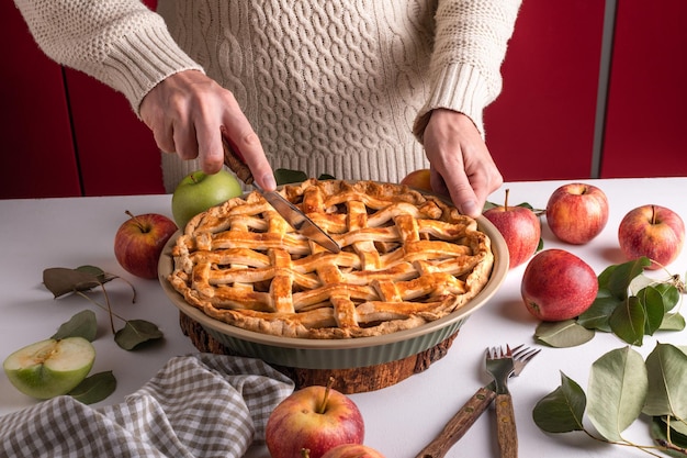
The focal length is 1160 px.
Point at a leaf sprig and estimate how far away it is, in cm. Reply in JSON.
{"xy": [622, 308], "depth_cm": 94.6}
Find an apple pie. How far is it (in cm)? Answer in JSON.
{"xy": [319, 282], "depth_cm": 92.3}
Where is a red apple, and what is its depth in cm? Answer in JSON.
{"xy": [516, 230], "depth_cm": 102.8}
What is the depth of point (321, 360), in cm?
86.5
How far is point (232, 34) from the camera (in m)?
1.139
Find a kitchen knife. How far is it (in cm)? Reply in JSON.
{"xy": [279, 201], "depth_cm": 96.4}
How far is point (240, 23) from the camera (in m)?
1.128
